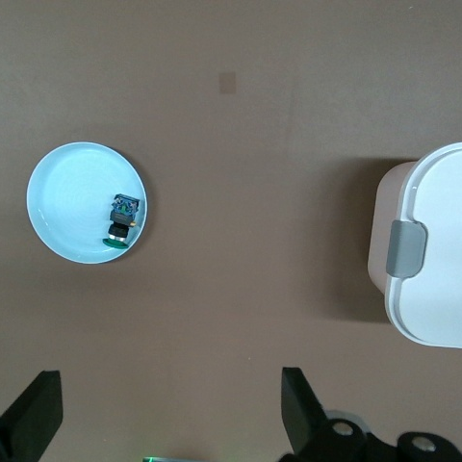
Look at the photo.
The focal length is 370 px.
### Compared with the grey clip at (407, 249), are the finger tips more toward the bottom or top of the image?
Bottom

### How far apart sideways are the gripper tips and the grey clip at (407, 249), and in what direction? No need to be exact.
Right by 24 cm

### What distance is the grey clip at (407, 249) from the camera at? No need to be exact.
41 cm

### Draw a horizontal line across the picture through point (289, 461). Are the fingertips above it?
Yes

